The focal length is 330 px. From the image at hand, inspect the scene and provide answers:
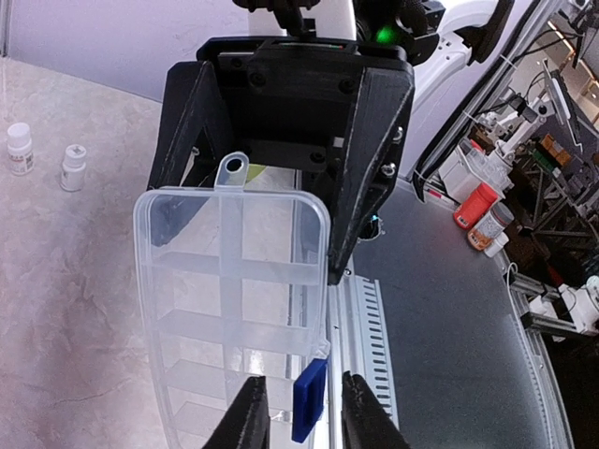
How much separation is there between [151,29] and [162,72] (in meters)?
0.091

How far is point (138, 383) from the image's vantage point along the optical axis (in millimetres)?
233

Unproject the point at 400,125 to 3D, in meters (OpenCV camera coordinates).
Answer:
(0.036, -0.036, 0.113)

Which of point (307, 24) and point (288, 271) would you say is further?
point (307, 24)

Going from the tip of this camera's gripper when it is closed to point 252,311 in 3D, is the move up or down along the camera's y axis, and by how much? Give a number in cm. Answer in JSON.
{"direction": "up", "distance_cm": 2.1}

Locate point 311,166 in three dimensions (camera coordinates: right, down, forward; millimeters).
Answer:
(5, -30, 167)

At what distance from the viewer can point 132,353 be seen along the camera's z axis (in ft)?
0.817

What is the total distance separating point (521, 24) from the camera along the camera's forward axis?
458 mm

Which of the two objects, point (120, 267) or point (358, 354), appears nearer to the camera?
point (120, 267)

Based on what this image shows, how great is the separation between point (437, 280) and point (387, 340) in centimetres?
18.9

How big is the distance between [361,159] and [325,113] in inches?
2.00

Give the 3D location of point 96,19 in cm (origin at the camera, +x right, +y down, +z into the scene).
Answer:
(-39.5, -39.9, 46.8)

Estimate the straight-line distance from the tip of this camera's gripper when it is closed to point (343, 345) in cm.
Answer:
27.4

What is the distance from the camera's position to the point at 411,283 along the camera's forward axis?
47.9 cm

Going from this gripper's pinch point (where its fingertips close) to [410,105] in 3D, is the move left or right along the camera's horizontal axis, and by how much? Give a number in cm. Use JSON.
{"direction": "right", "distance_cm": 4.0}

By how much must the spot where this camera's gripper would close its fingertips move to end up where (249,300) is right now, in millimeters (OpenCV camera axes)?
(-18, -25, 14)

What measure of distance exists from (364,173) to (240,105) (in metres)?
0.084

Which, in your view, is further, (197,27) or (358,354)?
(197,27)

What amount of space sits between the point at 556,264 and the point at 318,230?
9.183 ft

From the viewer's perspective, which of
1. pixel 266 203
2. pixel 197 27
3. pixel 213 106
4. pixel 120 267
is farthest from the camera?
pixel 197 27

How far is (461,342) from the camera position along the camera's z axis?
1.431ft

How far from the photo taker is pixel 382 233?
1.750 ft

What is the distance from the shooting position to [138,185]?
1.244ft

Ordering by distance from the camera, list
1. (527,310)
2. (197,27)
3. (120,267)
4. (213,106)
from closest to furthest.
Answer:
(213,106) < (120,267) < (197,27) < (527,310)

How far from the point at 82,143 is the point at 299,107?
1.261ft

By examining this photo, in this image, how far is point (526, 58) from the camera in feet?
1.605

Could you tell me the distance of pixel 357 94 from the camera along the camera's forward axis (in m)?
0.112
